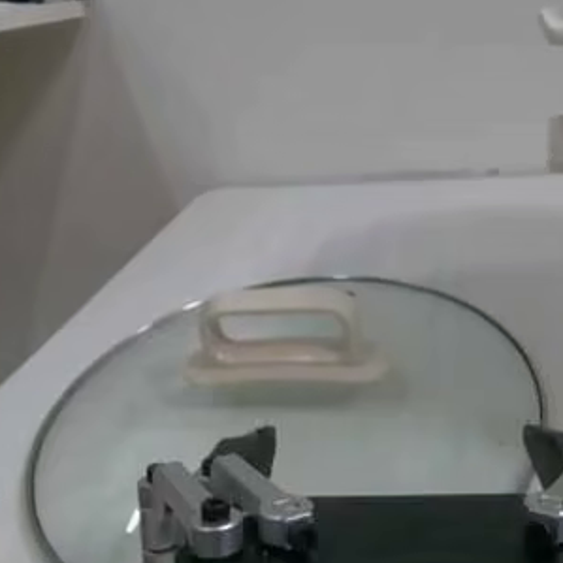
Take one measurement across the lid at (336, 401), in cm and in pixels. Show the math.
Physical span: about 28.5 cm
Endpoints: (28, 475), (526, 356)
Span in the image = sqrt((526 - 28)^2 + (475 - 356)^2) = 512 px
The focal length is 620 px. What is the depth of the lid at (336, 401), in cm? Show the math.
Distance = focal length * physical span / span in the image = 620 * 28.5 / 512 = 34.5 cm
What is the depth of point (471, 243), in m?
0.523
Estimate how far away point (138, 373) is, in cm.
39.6
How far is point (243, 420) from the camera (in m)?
0.346
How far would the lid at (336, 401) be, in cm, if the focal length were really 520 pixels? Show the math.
Distance = focal length * physical span / span in the image = 520 * 28.5 / 512 = 28.9 cm
